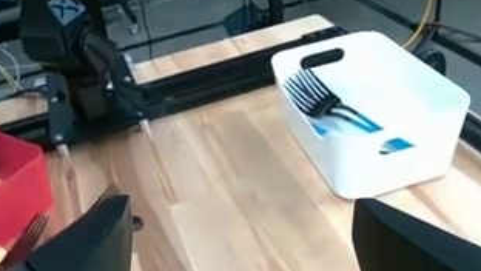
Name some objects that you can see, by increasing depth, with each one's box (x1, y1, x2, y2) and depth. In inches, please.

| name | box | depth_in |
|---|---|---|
| white plastic bin | [271, 32, 470, 199] | 20.3 |
| metal fork | [284, 69, 382, 132] | 23.4 |

